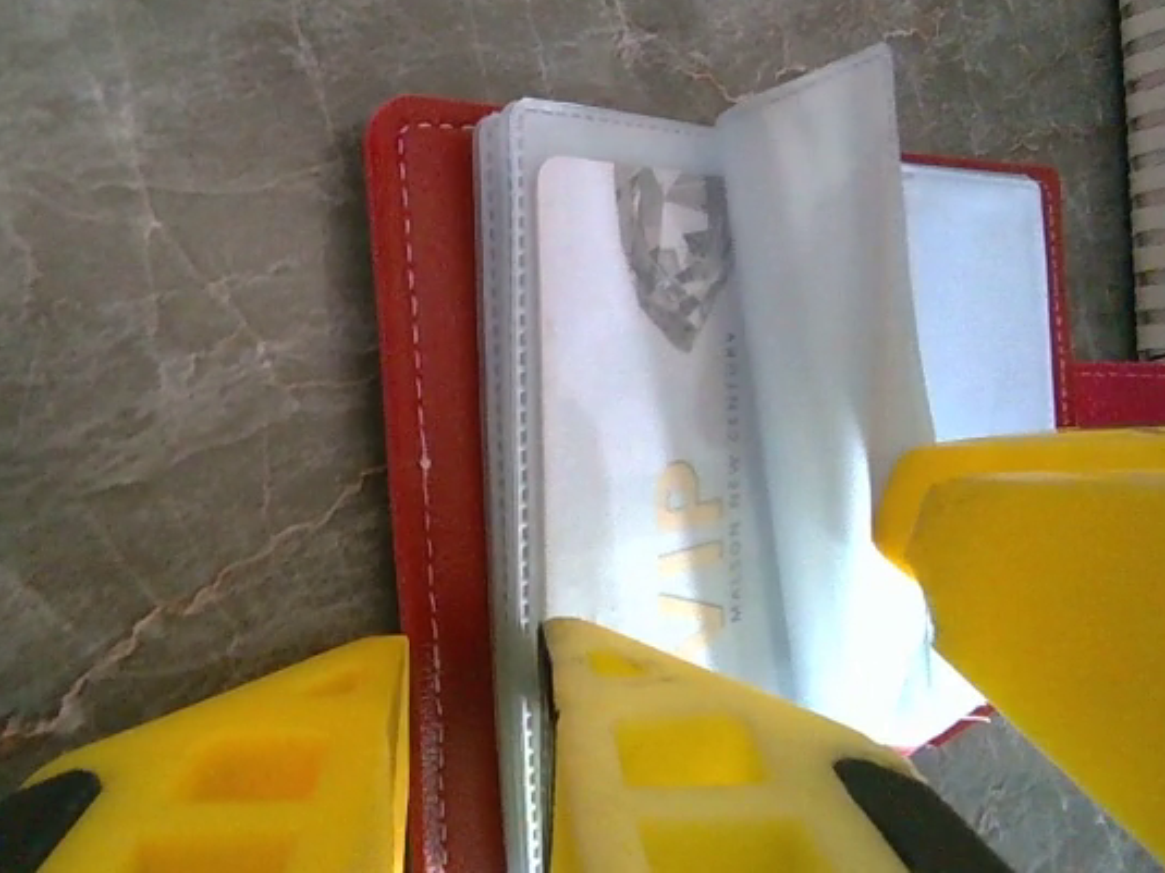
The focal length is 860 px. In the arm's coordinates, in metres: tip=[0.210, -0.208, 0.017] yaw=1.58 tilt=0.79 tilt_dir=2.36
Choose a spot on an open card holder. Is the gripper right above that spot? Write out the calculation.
Open card holder: at (432, 373)
Where the gripper would land: (477, 667)
Error right in the picture ≈ -0.006 m
Error up in the picture ≈ 0.032 m
Picture right, in the arm's axes = (cos(yaw), sin(yaw)) = (cos(1.58), sin(1.58)) = (-0.009, 1.000)
Picture up, in the arm's axes = (-sin(yaw), cos(yaw)) = (-1.000, -0.009)
Move = error right · picture right + error up · picture up = -0.006 · (-0.009, 1.000) + 0.032 · (-1.000, -0.009) = (-0.032, -0.006) m
New position = tip + move = (0.210, -0.208) + (-0.032, -0.006) = (0.178, -0.214) m
Distance to move = √((-0.032)² + (-0.006)²) = 0.033 m
Lined up (within 0.02 m)? 0.033 ≥ 0.02, so no
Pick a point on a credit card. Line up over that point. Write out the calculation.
Credit card: at (658, 482)
Where the gripper would land: (477, 667)
Error right in the picture ≈ 0.023 m
Error up in the picture ≈ 0.019 m
Picture right, in the arm's axes = (cos(yaw), sin(yaw)) = (cos(1.58), sin(1.58)) = (-0.009, 1.000)
Picture up, in the arm's axes = (-sin(yaw), cos(yaw)) = (-1.000, -0.009)
Move = error right · picture right + error up · picture up = 0.023 · (-0.009, 1.000) + 0.019 · (-1.000, -0.009) = (-0.019, 0.023) m
New position = tip + move = (0.210, -0.208) + (-0.019, 0.023) = (0.191, -0.185) m
Distance to move = √((-0.019)² + 0.023²) = 0.030 m
Lined up already (within 0.02 m)? 0.030 ≥ 0.02, so no
